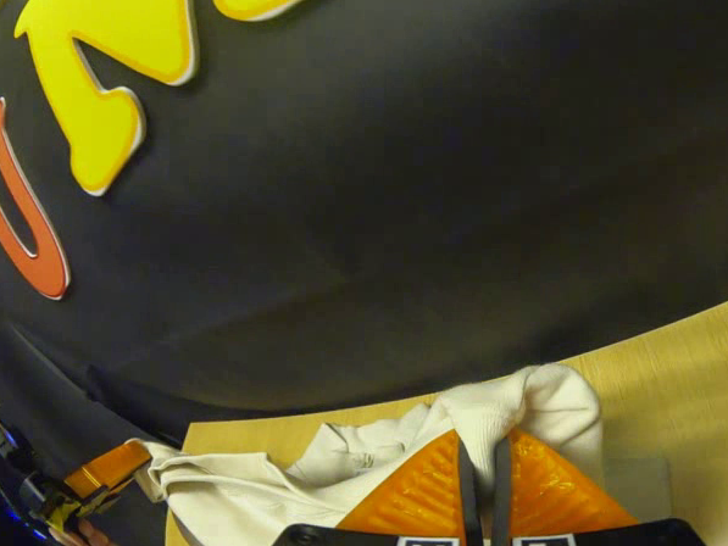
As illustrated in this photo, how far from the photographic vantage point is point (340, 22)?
15.7 cm

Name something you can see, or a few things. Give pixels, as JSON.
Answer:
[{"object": "garment", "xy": [250, 497]}]

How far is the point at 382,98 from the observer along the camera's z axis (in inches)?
7.24

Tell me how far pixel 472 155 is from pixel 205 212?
189 millimetres

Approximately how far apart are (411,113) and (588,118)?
0.094m

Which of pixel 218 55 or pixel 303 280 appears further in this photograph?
pixel 303 280

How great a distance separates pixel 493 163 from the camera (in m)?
0.198

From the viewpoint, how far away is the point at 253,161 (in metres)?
0.227

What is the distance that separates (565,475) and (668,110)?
20.7 cm

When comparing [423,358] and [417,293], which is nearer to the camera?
[417,293]

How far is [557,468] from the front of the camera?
93 millimetres

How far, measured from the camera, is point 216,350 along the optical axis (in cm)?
41.2

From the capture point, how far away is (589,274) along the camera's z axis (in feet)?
0.785

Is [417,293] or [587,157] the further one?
[417,293]

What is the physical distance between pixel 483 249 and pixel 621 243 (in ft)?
0.308

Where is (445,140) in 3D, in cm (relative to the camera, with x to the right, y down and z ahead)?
(4.0, -8.0, 19.4)

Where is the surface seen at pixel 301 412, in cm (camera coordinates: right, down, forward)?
(-9.3, 20.6, 49.1)

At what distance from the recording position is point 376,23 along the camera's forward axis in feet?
0.507
